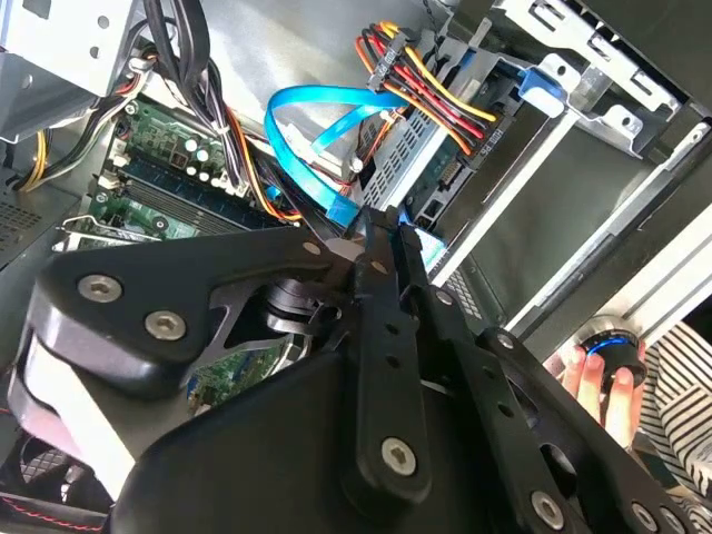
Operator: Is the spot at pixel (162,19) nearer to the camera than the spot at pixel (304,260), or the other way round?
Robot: spot at pixel (304,260)
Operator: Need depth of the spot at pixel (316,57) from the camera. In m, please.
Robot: 0.296
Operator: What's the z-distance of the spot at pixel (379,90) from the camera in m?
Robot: 0.172
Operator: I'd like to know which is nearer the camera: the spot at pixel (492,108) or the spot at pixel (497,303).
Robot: spot at pixel (492,108)
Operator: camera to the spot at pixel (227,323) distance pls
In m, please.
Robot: 0.095
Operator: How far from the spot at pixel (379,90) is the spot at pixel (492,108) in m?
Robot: 0.044
